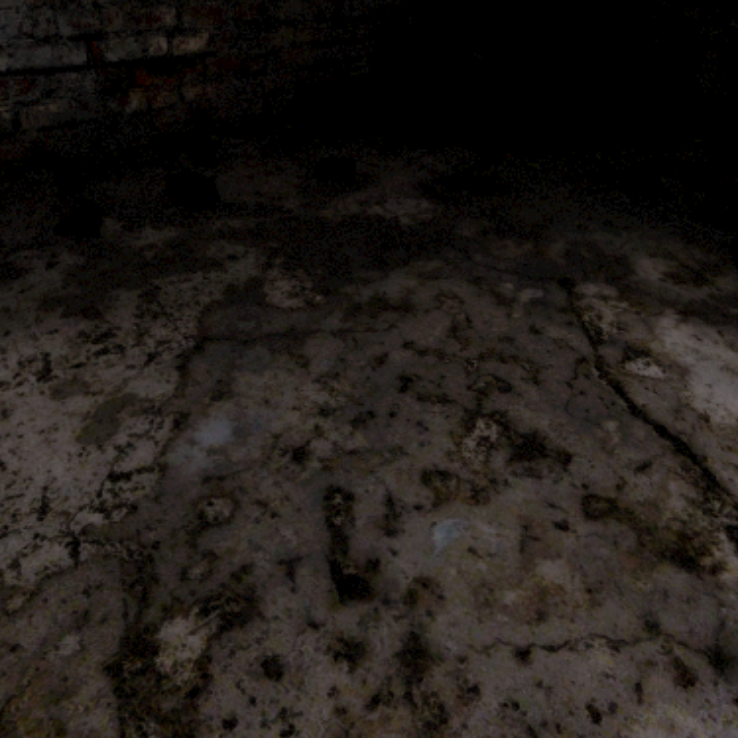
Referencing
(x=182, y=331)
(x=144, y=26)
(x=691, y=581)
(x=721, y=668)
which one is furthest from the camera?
(x=144, y=26)

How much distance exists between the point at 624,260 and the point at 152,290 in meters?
1.56

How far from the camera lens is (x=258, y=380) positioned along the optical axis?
1.57 meters

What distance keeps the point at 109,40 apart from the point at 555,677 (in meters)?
2.59

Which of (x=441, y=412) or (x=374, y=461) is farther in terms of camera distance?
(x=441, y=412)

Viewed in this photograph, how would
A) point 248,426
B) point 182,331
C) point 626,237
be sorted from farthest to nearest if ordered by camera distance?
point 626,237 > point 182,331 > point 248,426

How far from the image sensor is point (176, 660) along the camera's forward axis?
1039 millimetres

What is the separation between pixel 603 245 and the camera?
225cm

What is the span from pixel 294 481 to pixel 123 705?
1.56ft

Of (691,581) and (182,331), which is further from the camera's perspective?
(182,331)

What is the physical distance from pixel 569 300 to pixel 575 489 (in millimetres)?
801

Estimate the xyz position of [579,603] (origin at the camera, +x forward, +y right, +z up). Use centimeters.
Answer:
(111, 39, -42)

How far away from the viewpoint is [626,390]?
5.19 feet

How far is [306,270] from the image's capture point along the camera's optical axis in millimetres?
1998

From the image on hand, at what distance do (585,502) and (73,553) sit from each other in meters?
0.97

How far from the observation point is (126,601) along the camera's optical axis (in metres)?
1.12

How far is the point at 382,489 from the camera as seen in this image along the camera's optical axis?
1.31m

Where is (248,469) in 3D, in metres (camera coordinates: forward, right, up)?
(1.35, -0.24, -0.20)

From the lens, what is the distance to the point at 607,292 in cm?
198

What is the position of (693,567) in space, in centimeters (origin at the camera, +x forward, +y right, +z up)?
(116, 64, -39)

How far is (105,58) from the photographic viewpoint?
249 cm

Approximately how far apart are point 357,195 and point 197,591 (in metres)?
1.72

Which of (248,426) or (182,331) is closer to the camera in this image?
(248,426)
